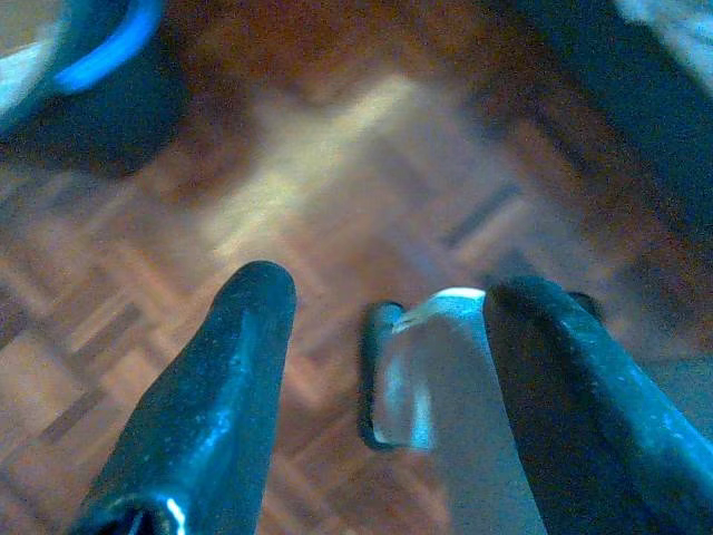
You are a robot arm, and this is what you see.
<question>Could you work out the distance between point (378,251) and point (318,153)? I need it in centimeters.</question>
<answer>Straight line: 16.7 cm.</answer>
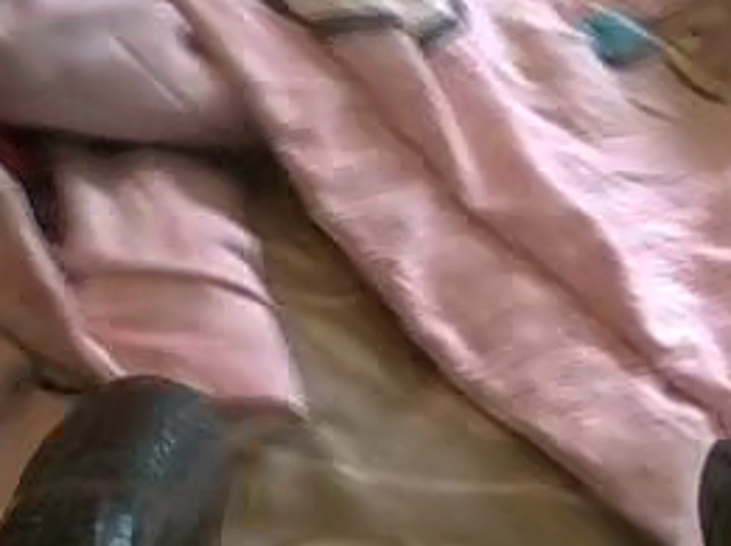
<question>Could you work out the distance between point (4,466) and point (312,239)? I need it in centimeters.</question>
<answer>Straight line: 14.1 cm.</answer>
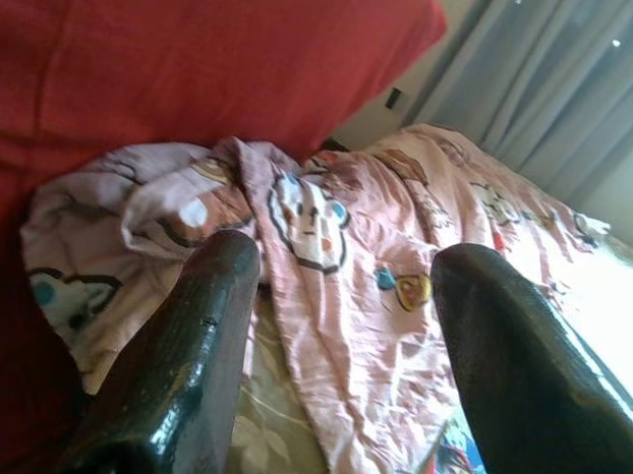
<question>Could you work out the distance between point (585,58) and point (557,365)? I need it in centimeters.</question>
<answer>Straight line: 162.3 cm.</answer>
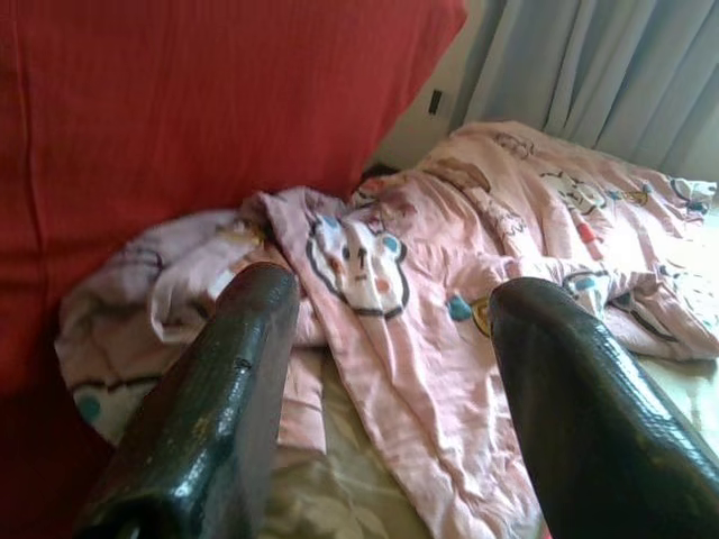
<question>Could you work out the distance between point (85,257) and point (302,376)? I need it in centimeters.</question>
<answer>Straight line: 27.0 cm.</answer>
